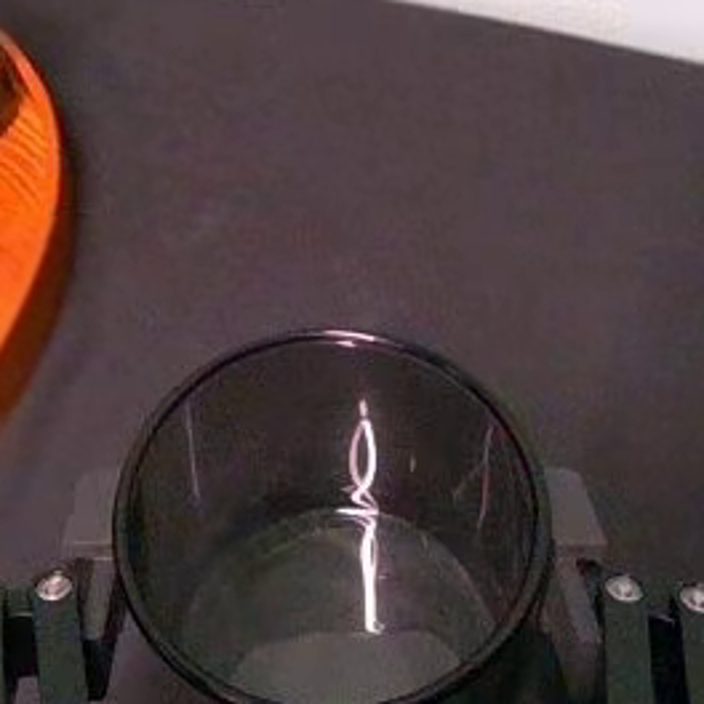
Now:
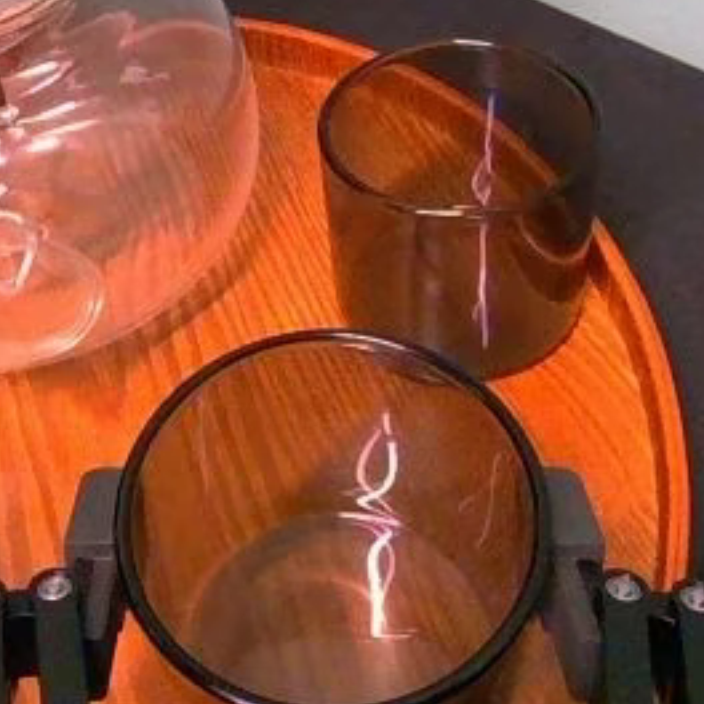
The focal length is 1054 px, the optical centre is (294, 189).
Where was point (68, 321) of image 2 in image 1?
out of view
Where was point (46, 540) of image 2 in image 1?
out of view
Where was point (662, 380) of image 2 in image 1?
[51, 134]
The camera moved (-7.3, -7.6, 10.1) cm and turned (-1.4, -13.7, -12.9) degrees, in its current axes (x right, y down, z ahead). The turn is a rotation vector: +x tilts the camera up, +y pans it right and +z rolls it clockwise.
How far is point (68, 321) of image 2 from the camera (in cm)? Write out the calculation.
Match in image 1: out of view, so can't triangulate
Depth by eye ≈ 24.8 cm
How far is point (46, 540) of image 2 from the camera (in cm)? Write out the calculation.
Match in image 1: out of view, so can't triangulate
Depth by eye ≈ 23.8 cm
